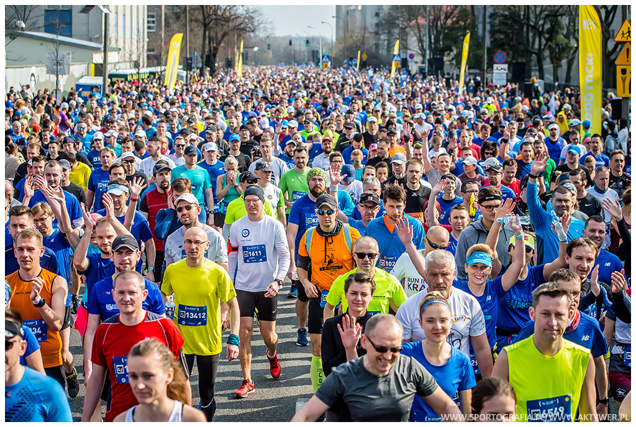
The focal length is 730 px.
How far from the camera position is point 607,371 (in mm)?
6430

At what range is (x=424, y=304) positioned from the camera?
14.6ft

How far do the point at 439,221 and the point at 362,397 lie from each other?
4928mm

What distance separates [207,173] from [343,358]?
20.0ft

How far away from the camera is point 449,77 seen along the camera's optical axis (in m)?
52.2

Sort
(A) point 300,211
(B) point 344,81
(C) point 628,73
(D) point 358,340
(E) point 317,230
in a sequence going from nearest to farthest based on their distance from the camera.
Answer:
(D) point 358,340, (E) point 317,230, (A) point 300,211, (C) point 628,73, (B) point 344,81

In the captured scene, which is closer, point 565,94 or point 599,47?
point 599,47

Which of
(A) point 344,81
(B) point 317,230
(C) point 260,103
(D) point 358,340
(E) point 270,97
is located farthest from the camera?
(A) point 344,81

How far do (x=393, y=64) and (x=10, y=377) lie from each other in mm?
41920

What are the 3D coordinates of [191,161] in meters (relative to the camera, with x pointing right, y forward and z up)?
(-1.77, 10.18, 0.73)

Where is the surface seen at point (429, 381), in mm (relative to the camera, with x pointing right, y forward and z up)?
(622, 4062, -939)

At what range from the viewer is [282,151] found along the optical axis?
15.7 meters

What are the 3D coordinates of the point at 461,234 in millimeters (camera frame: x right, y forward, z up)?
(1309, 6633, -187)

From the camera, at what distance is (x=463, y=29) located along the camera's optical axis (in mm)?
64312

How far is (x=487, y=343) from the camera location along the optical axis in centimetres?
509

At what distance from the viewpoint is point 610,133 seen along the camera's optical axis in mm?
15398

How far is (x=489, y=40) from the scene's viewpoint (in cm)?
7356

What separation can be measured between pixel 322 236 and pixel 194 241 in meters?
1.53

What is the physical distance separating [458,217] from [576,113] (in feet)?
62.5

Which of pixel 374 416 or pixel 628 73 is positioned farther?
pixel 628 73

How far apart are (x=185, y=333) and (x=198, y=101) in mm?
22324

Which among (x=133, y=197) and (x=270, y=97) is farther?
(x=270, y=97)

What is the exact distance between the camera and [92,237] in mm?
7000
